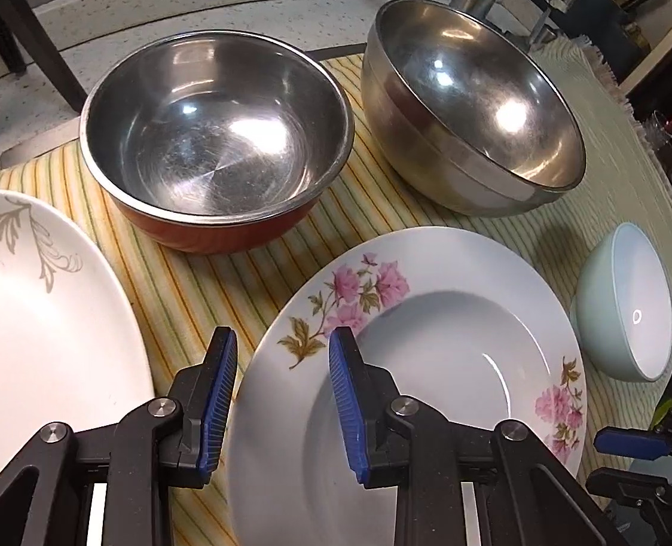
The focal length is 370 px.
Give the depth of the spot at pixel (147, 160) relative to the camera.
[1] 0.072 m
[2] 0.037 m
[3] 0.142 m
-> 3
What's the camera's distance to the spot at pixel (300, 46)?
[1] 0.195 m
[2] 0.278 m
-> 2
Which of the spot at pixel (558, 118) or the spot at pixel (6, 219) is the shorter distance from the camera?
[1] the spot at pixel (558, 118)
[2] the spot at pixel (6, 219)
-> 2
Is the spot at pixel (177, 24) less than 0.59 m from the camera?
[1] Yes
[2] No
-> 1
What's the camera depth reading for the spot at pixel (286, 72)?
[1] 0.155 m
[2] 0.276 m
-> 1
